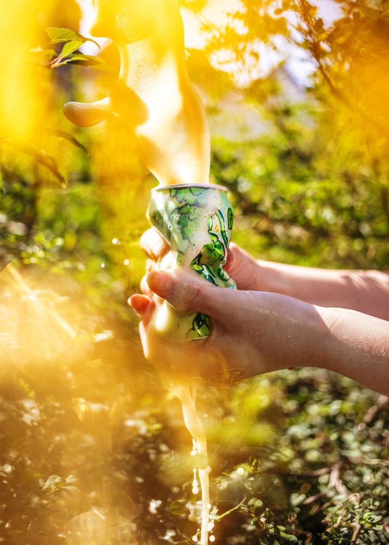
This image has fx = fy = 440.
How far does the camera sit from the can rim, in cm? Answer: 32.2
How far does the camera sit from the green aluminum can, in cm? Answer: 31.7
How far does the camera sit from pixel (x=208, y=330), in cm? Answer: 32.4
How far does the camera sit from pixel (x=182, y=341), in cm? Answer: 31.9
